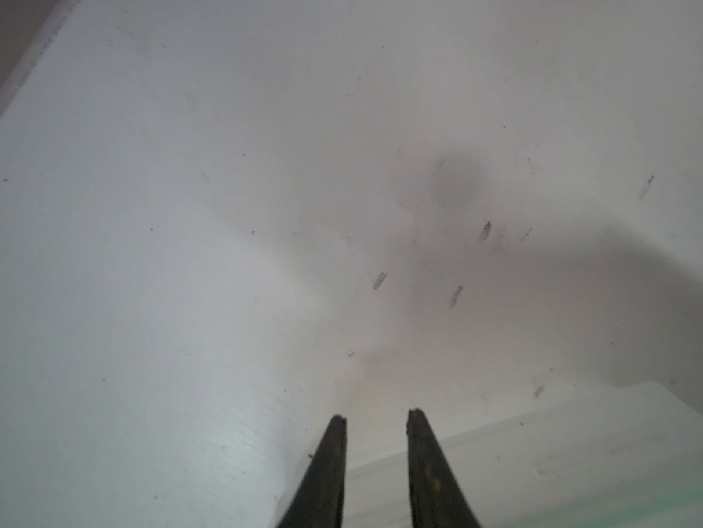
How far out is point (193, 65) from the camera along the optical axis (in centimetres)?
15.8

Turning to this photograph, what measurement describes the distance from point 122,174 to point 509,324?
0.696 feet

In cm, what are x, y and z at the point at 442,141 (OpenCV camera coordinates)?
(4.8, -6.1, 15.2)

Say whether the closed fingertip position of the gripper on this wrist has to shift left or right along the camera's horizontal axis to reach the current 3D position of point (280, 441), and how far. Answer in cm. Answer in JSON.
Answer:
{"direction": "left", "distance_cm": 4.2}

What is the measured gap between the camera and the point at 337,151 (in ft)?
0.51

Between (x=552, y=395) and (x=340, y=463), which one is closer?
(x=340, y=463)

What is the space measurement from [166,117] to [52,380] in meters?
0.14

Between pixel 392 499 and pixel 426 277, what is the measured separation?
109mm

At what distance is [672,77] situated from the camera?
0.477 feet

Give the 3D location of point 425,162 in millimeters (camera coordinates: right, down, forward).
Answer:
(39, -50, 152)

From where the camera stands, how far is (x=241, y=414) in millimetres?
156

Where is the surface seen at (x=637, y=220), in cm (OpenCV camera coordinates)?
(15.3, -2.2, 14.6)

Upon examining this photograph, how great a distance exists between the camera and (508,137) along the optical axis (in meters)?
0.15

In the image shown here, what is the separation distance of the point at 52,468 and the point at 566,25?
0.34 metres

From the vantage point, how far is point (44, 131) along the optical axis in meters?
0.16

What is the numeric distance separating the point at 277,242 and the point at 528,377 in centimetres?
14.6

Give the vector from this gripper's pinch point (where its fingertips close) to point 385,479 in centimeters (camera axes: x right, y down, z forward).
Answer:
(1.1, 5.5, 5.8)

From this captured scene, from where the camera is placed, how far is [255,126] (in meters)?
0.16

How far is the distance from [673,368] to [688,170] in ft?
0.33

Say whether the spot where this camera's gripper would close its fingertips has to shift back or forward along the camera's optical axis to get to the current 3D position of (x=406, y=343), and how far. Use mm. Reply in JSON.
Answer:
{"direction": "forward", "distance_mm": 56}

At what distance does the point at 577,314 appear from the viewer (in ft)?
0.48

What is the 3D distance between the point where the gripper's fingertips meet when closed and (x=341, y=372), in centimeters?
5.9

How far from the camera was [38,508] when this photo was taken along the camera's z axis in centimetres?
16.1
